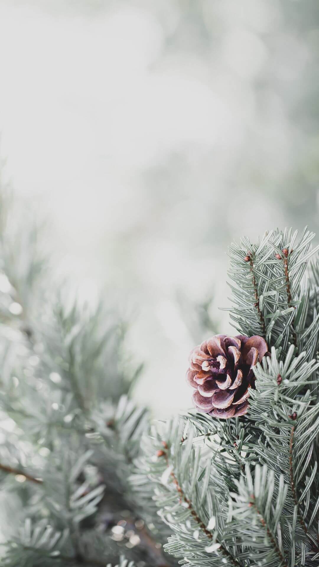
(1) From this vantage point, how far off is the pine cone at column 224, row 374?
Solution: Approximately 35.7 centimeters.
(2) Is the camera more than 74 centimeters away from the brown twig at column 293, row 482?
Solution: Nope.
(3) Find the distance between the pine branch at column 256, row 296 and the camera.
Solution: Approximately 35.2 centimeters.
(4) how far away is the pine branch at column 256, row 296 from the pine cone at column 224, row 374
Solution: Approximately 5.5 centimeters.
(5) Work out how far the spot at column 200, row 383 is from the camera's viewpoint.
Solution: Approximately 35.4 centimeters.
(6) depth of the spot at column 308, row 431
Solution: Approximately 32.4 centimeters.
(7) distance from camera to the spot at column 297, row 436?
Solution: Approximately 33.2 centimeters.
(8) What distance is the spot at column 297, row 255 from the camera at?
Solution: Approximately 34.8 centimeters.
